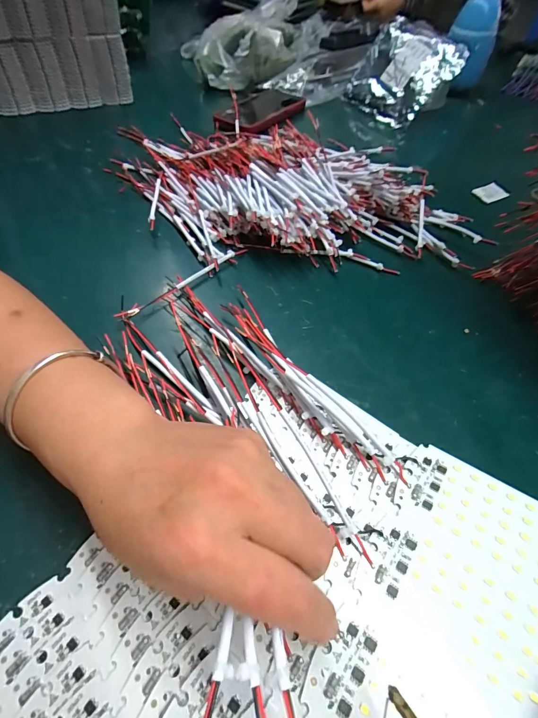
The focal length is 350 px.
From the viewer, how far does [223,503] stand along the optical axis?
0.131 meters

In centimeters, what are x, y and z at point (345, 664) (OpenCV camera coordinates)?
(3.4, 13.5, 15.7)

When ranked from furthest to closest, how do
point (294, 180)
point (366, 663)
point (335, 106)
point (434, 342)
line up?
point (335, 106) → point (294, 180) → point (434, 342) → point (366, 663)

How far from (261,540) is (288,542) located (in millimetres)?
10

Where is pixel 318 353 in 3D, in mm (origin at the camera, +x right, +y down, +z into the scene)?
(43, -5, 305)

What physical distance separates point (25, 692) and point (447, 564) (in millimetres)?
212

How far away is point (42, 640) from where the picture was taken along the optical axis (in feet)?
0.589

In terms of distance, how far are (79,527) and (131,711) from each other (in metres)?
0.096

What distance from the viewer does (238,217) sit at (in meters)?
0.360

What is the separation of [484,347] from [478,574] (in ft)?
0.669

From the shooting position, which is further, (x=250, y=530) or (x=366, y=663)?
(x=366, y=663)

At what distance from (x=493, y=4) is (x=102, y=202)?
709mm

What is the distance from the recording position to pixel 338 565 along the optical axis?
0.184 meters

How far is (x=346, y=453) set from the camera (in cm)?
22.8

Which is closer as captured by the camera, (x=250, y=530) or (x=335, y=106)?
(x=250, y=530)

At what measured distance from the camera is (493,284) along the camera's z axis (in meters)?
0.367

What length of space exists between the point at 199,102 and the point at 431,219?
0.496 m

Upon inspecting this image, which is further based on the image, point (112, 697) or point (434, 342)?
point (434, 342)

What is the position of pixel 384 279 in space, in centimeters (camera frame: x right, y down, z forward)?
(11.9, -8.2, 36.6)

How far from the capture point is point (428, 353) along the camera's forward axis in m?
0.308

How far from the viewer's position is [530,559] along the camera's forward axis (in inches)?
7.08

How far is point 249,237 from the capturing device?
385mm

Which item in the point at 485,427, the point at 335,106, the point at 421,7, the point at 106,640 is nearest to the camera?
the point at 106,640
